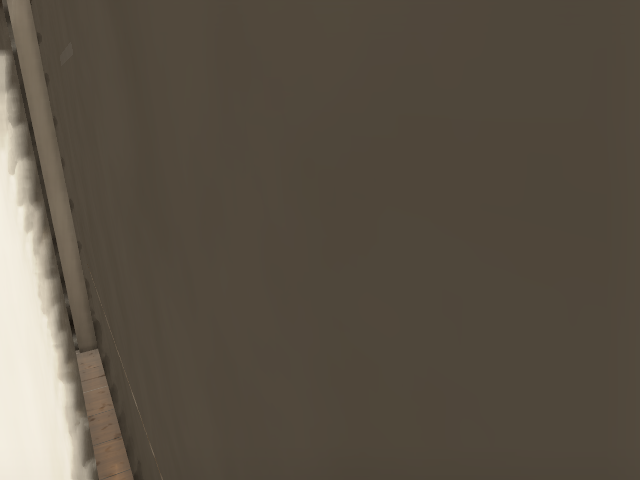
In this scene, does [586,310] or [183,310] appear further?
[183,310]

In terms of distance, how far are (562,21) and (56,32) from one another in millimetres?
1473

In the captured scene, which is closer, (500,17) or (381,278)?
(500,17)

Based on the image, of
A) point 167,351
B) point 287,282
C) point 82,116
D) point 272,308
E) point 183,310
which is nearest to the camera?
point 287,282

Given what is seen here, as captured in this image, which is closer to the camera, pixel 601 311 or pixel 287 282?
pixel 601 311

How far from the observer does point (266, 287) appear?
268 millimetres

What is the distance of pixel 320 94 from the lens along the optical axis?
18.2cm

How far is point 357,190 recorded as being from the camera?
0.17 meters

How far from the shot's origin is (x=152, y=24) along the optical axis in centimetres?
38.4

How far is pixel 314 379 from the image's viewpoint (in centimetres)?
23.4

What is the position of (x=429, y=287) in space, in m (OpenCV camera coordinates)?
(0.031, 0.013, 0.147)

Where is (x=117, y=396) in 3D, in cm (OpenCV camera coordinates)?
(-76.6, 59.2, 199.7)

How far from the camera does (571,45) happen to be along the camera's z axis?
9.6cm

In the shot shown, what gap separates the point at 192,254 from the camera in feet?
1.33

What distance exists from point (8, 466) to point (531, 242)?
197 mm

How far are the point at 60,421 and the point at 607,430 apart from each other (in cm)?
54.6

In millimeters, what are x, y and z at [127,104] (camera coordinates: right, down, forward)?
(-200, -141, 549)

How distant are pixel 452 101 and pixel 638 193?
0.161 ft

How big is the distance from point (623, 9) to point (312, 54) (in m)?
0.11

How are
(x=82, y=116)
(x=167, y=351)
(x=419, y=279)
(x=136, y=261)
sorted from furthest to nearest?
1. (x=82, y=116)
2. (x=136, y=261)
3. (x=167, y=351)
4. (x=419, y=279)

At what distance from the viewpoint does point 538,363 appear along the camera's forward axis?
0.12 m

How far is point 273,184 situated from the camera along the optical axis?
0.23m

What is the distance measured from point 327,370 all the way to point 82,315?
3174mm
